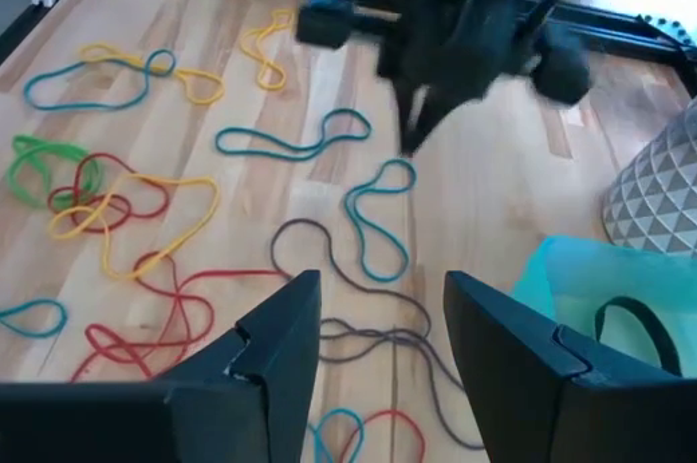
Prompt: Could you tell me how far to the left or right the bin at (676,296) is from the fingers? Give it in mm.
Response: Maybe 235 millimetres to the right.

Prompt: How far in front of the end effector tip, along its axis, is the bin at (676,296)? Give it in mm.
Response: 191 millimetres ahead.

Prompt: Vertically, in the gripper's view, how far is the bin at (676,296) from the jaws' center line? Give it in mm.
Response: 114 millimetres down in the tool frame.

